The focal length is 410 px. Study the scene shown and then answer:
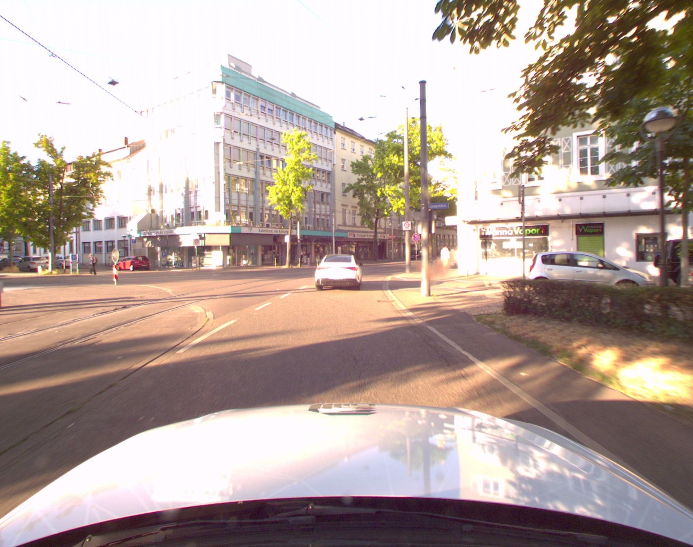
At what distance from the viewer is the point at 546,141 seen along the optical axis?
6.48 meters

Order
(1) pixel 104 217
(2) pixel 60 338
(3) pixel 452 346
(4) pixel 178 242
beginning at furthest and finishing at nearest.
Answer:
(1) pixel 104 217 > (4) pixel 178 242 > (2) pixel 60 338 > (3) pixel 452 346

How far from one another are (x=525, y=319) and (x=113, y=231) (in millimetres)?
52323

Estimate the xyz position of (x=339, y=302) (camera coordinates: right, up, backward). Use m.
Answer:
(-0.24, -0.87, -12.76)

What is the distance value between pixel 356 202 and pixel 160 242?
93.7 feet

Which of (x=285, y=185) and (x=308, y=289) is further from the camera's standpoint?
(x=285, y=185)

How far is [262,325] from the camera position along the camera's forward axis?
8.58 meters

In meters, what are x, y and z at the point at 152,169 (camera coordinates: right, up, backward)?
(-21.67, 11.48, -44.11)

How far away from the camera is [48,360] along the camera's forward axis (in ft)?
19.2

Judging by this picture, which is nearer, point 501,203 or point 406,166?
point 501,203

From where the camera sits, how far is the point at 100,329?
27.0 feet

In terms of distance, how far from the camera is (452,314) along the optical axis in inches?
385

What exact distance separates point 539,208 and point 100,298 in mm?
22233

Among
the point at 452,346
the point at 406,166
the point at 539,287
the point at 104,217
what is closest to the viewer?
the point at 452,346

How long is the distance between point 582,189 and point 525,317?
17.3m

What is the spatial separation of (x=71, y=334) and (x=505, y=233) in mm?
22536

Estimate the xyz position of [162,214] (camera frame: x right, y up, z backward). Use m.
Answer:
(-20.33, 6.44, -44.16)

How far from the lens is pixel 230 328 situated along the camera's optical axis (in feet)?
27.1

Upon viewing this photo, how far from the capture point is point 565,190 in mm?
22756

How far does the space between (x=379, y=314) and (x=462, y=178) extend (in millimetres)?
18220

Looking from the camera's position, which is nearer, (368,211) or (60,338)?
(60,338)

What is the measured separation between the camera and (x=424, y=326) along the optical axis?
8.48m

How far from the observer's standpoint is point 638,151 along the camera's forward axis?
1153cm
